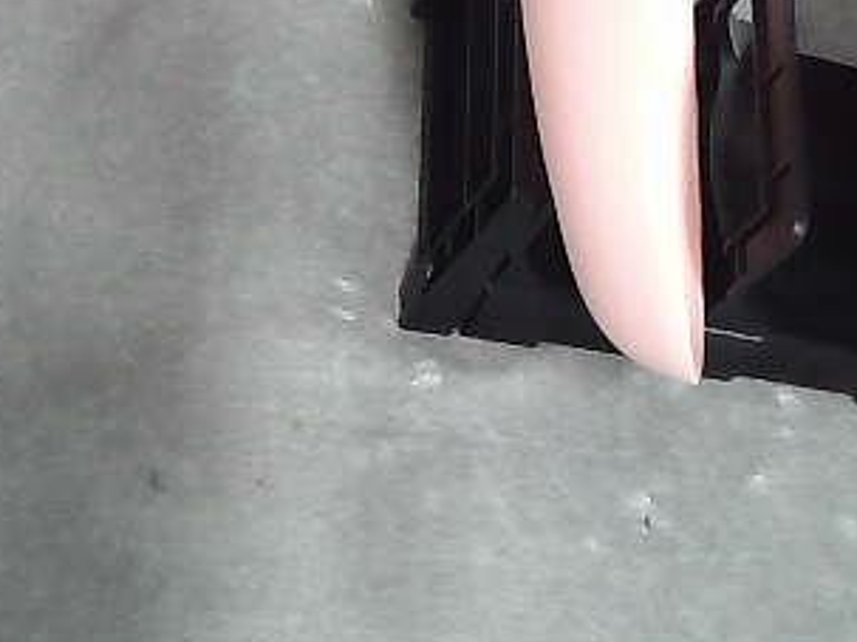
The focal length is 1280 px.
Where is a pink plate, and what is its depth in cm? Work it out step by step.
Location: (606, 86)
Edges: (537, 105), (697, 95)
Size in pixels = sqrt((697 - 537)^2 + (105 - 95)^2) = 160 px
Actual size ≈ 3.2 cm
Depth = focal length * actual size / size in pixels = 1280 * 3.2 / 160 = 25.6 cm
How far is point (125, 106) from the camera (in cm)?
36.1
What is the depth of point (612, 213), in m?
0.27
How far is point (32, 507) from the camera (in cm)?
32.3
